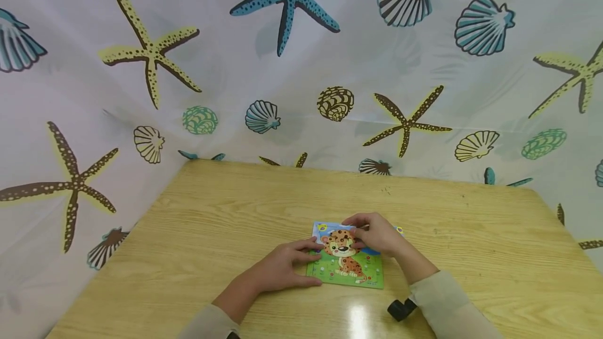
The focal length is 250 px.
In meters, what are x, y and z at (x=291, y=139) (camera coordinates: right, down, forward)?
(-0.071, -0.083, 0.655)

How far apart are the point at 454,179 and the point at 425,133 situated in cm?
21.3

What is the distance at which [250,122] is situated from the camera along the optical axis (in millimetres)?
603

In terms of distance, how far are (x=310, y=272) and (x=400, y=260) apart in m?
0.173

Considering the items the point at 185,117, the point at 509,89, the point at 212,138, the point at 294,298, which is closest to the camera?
the point at 294,298

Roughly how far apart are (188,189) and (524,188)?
2.974ft

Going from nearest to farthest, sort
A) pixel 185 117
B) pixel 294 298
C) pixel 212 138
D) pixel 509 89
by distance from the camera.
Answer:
pixel 294 298 → pixel 509 89 → pixel 185 117 → pixel 212 138

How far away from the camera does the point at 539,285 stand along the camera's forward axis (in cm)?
49.3

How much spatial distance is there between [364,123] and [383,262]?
34.5cm

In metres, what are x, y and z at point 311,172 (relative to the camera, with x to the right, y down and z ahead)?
(-0.021, 0.014, 0.726)

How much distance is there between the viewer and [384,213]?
61.2 cm

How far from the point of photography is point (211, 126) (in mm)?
652

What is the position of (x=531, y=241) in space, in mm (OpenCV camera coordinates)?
(485, 185, 569)

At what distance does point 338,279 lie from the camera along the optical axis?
479 mm

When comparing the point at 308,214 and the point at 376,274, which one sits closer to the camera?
the point at 376,274

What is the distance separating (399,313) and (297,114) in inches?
18.74

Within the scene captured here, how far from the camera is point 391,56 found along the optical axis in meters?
0.480

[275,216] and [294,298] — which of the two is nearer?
[294,298]

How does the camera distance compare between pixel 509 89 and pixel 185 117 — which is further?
pixel 185 117

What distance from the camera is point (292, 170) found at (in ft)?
2.386

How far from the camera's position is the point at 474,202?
0.652 meters

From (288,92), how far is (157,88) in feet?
0.887

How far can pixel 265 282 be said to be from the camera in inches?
16.68
